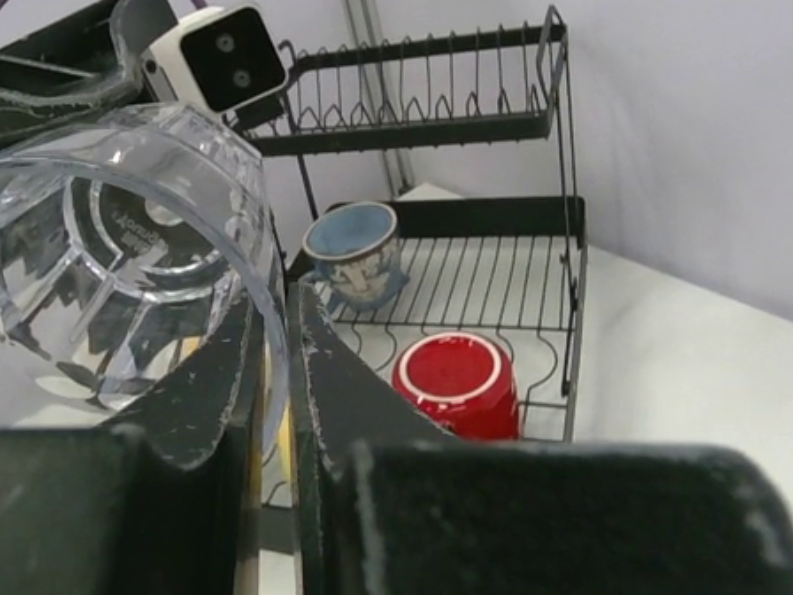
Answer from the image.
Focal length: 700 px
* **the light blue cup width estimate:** 8.5 cm
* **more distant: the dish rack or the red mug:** the dish rack
